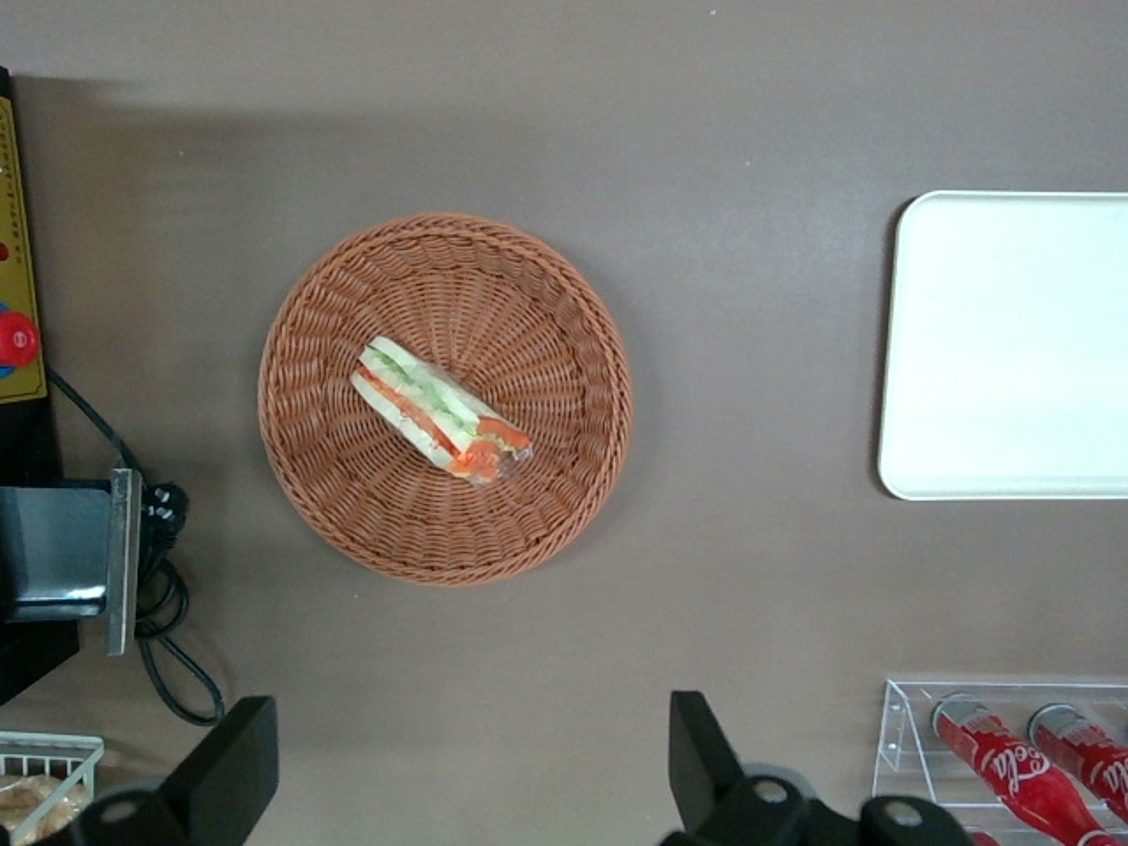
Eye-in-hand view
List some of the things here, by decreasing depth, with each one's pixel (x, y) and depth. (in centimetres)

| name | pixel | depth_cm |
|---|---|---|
| clear plastic bin | [910, 758] | 65.7 |
| red soda bottle | [1072, 741] | 62.3 |
| white plastic basket | [73, 760] | 61.1 |
| white tray | [1007, 378] | 59.9 |
| brown wicker basket | [508, 316] | 56.6 |
| red soda bottle | [1021, 776] | 54.8 |
| metal bracket | [126, 483] | 52.5 |
| wrapped sandwich | [450, 425] | 47.7 |

